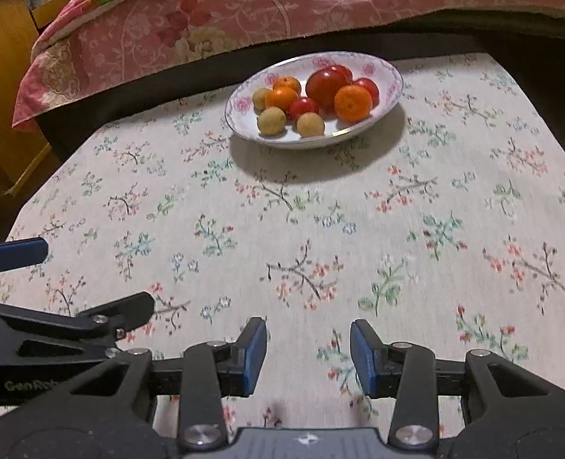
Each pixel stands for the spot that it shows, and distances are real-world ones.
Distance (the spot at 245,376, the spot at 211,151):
30cm
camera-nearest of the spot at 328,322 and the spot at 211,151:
The spot at 328,322
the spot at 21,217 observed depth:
43cm
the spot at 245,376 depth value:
10cm
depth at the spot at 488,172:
25cm
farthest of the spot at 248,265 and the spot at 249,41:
The spot at 249,41
